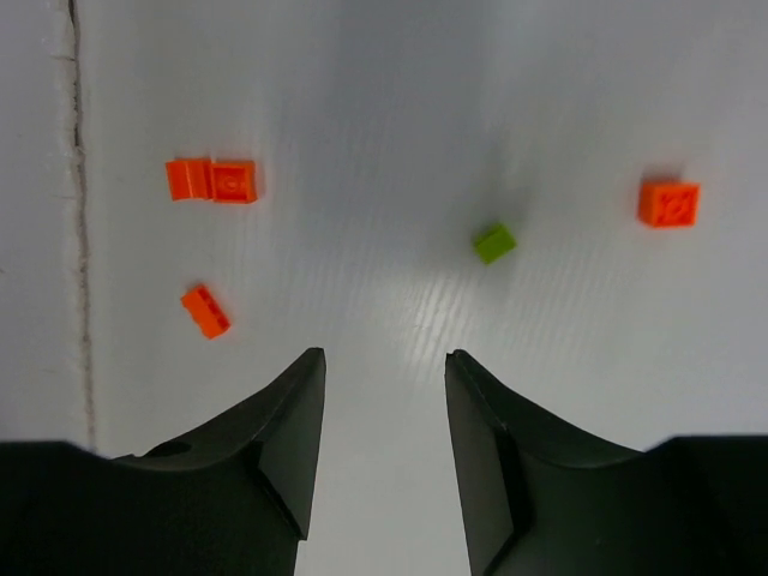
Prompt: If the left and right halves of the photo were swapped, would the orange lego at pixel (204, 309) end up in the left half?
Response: no

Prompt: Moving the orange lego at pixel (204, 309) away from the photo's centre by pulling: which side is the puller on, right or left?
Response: left

